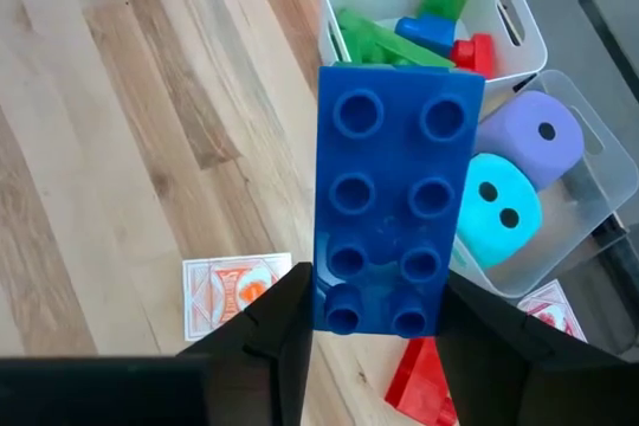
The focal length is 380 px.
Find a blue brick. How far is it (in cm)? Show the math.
Pixel: (398, 113)
Endpoints: (393, 333), (401, 67)
Size in pixels = sqrt((401 - 393)^2 + (333 - 67)^2) = 266 px
Physical size ≈ 5.9 cm
Depth = focal length * physical size / size in pixels = 380 * 5.9 / 266 = 8.4 cm
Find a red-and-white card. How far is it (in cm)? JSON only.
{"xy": [544, 303], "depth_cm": 35.0}
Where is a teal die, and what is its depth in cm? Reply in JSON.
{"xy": [499, 212], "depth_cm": 31.2}
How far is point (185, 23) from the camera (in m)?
0.384
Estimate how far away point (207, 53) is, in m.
0.382
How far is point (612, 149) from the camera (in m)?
0.359
